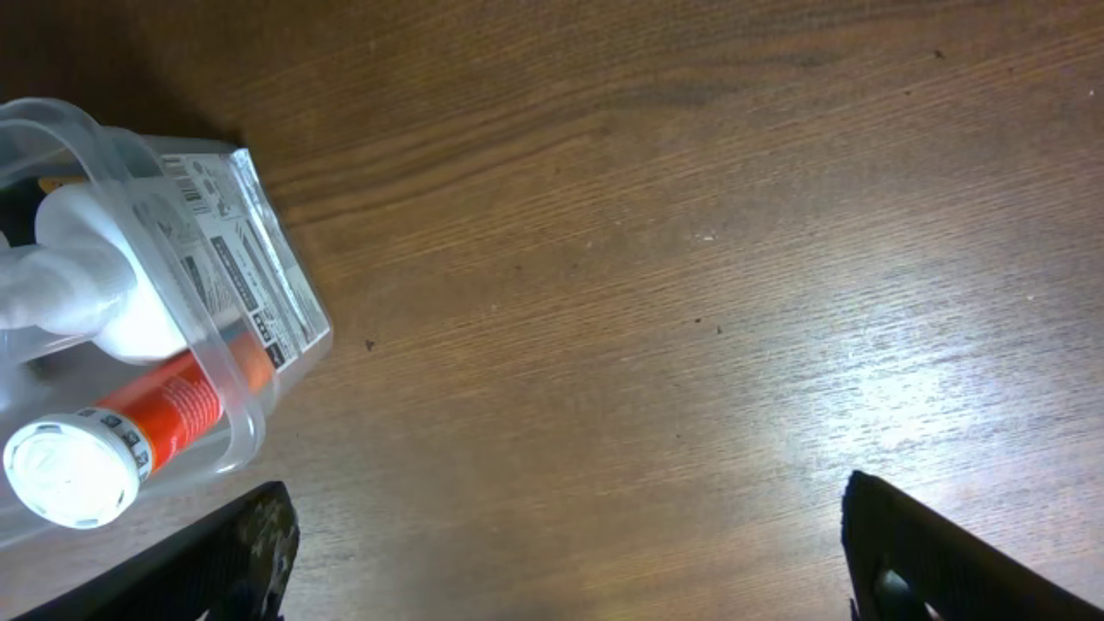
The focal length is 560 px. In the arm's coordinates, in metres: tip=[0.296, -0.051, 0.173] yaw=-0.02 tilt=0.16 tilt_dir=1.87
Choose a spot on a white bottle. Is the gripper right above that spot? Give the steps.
White bottle: pixel (78, 290)
Going straight down, the gripper lands at: (568, 276)
Offset right in the picture ≈ -0.142 m
Offset up in the picture ≈ 0.019 m, after correcting for the viewing angle (in raw pixels, the point is below the landing spot)
Picture right, in the arm's axes = (cos(yaw), sin(yaw)) = (cos(-0.02), sin(-0.02)) = (1.000, -0.020)
Picture up, in the arm's axes = (-sin(yaw), cos(yaw)) = (0.020, 1.000)
Move = offset right × picture right + offset up × picture up = -0.142 × (1.000, -0.020) + 0.019 × (0.020, 1.000) = (-0.142, 0.022) m
New position = tip + move = (0.296, -0.051) + (-0.142, 0.022) = (0.154, -0.029) m
Distance to move = √((-0.142)² + 0.022²) = 0.144 m
Lined up (within 0.02 m)? 0.144 ≥ 0.02, so no
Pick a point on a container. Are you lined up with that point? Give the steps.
Container: pixel (178, 183)
Going straight down, the gripper lands at: (568, 276)
Offset right in the picture ≈ -0.141 m
Offset up in the picture ≈ 0.047 m
Picture right, in the arm's axes = (cos(yaw), sin(yaw)) = (cos(-0.02), sin(-0.02)) = (1.000, -0.020)
Picture up, in the arm's axes = (-sin(yaw), cos(yaw)) = (0.020, 1.000)
Move = offset right × picture right + offset up × picture up = -0.141 × (1.000, -0.020) + 0.047 × (0.020, 1.000) = (-0.140, 0.050) m
New position = tip + move = (0.296, -0.051) + (-0.140, 0.050) = (0.156, -0.001) m
Distance to move = √((-0.140)² + 0.050²) = 0.149 m
Lined up (within 0.02 m)? 0.149 ≥ 0.02, so no
